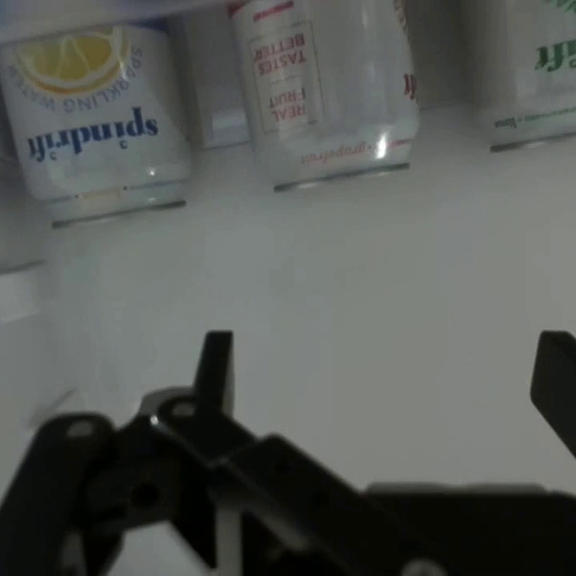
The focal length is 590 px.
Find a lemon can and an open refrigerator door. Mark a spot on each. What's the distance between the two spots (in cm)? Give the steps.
Lemon can: pixel (98, 119), depth ≈ 20.3 cm
Open refrigerator door: pixel (358, 264), depth ≈ 28.3 cm
Difference in the image plane ≈ 11.1 cm
Depth difference = 28.3 − 20.3 = 8.0 cm
Straight-line distance = √(difference in the image plane² + depth difference²) = √(11.1² + 8.0²) = 13.7 cm
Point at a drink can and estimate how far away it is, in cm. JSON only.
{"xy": [330, 91], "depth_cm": 19.8}
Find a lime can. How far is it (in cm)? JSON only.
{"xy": [565, 72], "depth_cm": 21.1}
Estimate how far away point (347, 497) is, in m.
0.086
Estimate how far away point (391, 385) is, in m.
0.297
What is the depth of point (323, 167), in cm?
20.6
